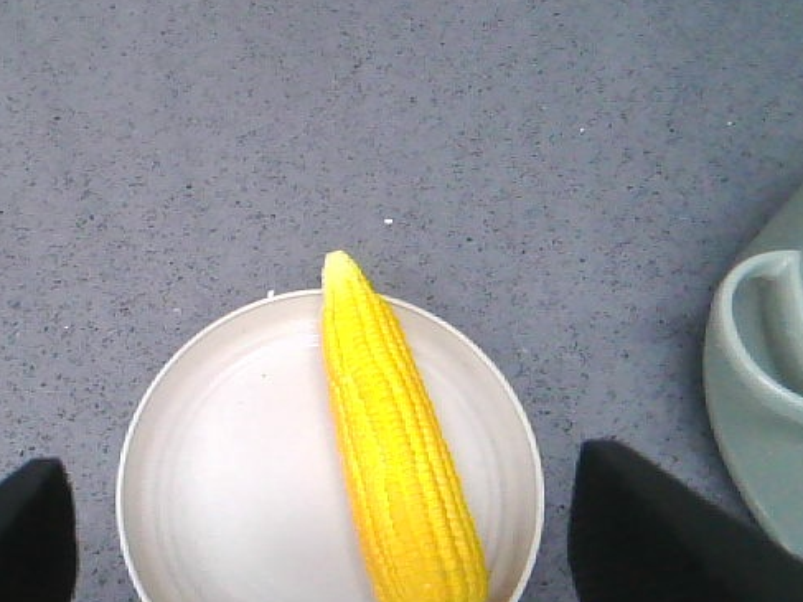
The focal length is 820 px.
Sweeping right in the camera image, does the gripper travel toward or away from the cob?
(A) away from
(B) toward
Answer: (B)
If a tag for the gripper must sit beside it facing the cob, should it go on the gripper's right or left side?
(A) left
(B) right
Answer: (B)
